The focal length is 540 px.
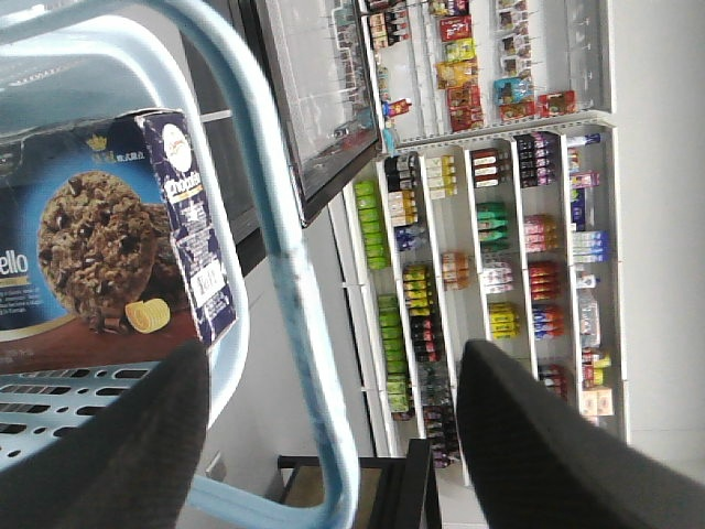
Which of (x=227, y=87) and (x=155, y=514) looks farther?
(x=227, y=87)

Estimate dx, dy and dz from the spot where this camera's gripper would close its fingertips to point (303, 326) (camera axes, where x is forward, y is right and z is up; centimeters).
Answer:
(3.8, -1.0, 0.5)

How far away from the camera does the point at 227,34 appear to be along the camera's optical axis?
0.135 metres

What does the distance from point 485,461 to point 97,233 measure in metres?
0.239

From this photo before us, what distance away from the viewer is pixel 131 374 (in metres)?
0.293

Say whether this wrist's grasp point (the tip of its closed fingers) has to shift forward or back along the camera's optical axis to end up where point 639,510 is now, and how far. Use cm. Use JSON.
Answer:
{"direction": "back", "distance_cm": 6.0}

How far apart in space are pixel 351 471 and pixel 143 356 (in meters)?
0.154

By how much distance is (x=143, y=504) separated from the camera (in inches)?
3.04

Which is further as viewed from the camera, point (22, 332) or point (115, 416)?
point (22, 332)

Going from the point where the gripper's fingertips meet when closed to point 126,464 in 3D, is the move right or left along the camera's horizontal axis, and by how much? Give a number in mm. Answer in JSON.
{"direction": "left", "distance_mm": 28}

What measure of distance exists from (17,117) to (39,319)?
0.109 meters

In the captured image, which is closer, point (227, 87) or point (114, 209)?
point (227, 87)

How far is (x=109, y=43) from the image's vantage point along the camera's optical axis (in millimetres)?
272

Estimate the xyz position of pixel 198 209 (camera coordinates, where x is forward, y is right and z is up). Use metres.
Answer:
(0.300, -0.077, 0.017)

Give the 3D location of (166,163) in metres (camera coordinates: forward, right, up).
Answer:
(0.278, -0.087, 0.039)

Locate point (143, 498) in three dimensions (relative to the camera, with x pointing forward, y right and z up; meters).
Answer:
(0.077, -0.027, -0.036)

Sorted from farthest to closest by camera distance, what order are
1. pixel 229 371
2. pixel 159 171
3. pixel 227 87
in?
pixel 229 371 → pixel 159 171 → pixel 227 87

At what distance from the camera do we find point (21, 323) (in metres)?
0.299

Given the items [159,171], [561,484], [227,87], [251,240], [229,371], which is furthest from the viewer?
[251,240]

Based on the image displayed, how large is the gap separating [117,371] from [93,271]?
55 millimetres

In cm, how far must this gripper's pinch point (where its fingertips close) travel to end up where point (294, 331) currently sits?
4.4

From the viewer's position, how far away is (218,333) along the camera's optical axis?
0.306 meters

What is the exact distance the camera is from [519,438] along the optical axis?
0.086 metres

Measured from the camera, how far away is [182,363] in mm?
102

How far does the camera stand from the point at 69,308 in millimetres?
293

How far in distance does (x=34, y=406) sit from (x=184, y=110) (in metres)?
0.174
